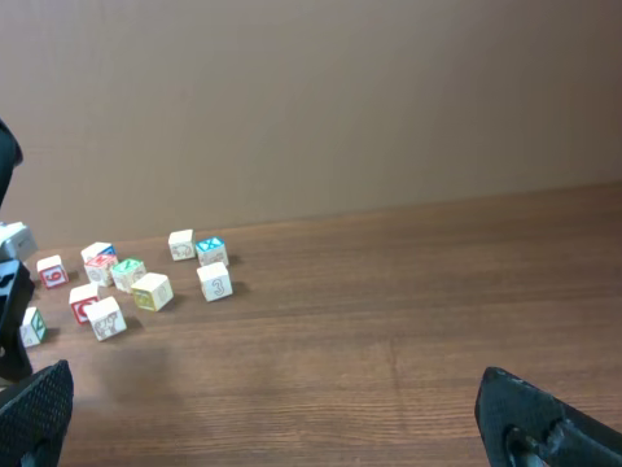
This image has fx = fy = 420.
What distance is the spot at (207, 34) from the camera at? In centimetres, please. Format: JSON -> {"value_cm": 52.6}
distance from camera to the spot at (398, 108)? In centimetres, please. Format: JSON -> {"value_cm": 58.3}
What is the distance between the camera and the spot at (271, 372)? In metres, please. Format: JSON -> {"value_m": 0.358}
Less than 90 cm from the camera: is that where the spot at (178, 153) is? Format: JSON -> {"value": true}
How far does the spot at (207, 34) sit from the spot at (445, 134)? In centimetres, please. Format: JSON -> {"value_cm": 34.7}
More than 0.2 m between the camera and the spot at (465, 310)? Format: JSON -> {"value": true}
